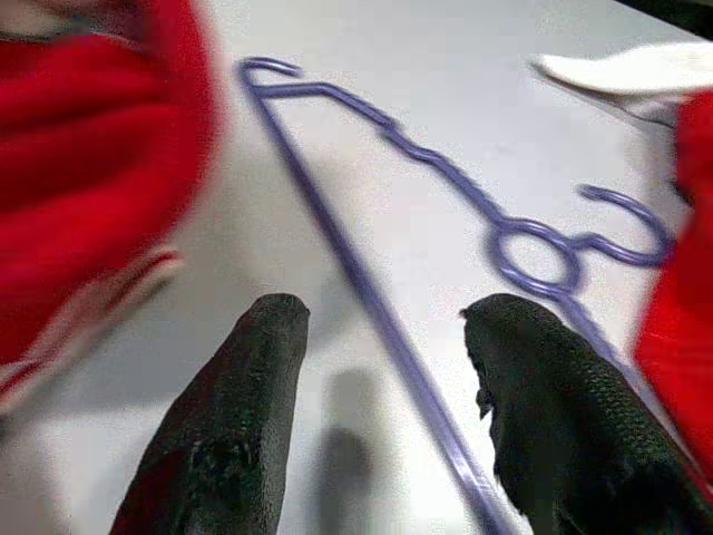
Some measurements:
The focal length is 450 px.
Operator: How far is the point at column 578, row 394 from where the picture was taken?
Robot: 6.5 centimeters
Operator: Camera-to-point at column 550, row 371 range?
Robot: 7.0 centimeters
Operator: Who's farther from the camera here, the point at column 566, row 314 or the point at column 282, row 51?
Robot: the point at column 282, row 51
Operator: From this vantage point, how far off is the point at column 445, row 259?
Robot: 18.8 centimeters
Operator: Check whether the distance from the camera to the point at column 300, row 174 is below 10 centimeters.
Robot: no
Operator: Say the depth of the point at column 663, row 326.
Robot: 17.5 centimeters
